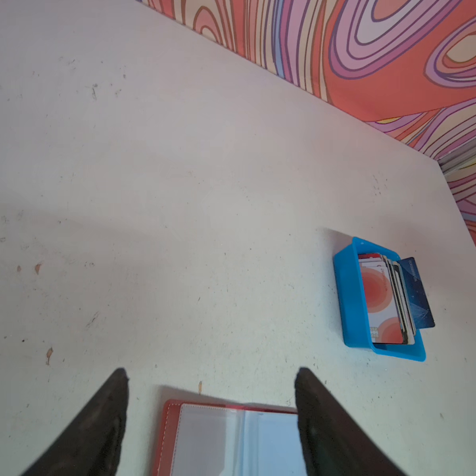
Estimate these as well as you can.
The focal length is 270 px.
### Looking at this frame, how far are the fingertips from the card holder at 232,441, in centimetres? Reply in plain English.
Around 16.6 cm, I'd say.

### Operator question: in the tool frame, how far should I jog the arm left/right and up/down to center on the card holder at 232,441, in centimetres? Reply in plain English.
You'd move 1.8 cm right and 15.3 cm down.

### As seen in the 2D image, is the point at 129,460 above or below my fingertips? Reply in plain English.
In the 2D image, the point at 129,460 is below the fingertips.

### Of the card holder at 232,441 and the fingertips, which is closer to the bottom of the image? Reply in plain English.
The card holder at 232,441 is closer to the bottom edge than the fingertips.

